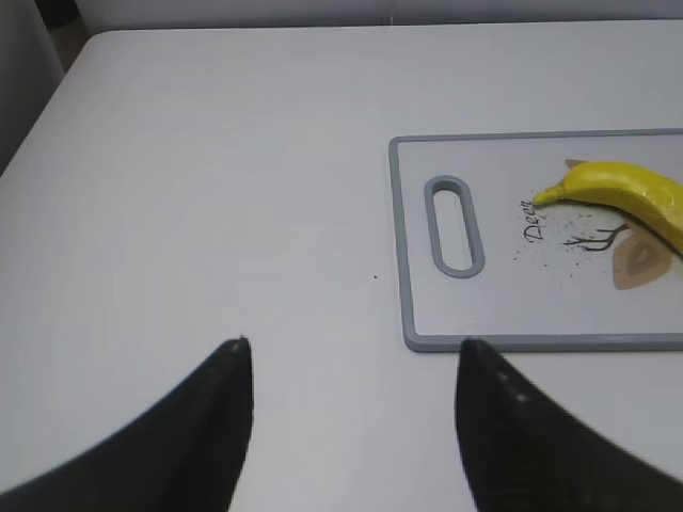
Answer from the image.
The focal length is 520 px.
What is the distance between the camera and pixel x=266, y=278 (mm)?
417 mm
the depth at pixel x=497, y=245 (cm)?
42.3 cm
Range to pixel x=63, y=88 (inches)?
23.3 in
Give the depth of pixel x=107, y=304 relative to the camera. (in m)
0.407 m
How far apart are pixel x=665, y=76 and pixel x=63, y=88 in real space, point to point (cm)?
65.8 cm
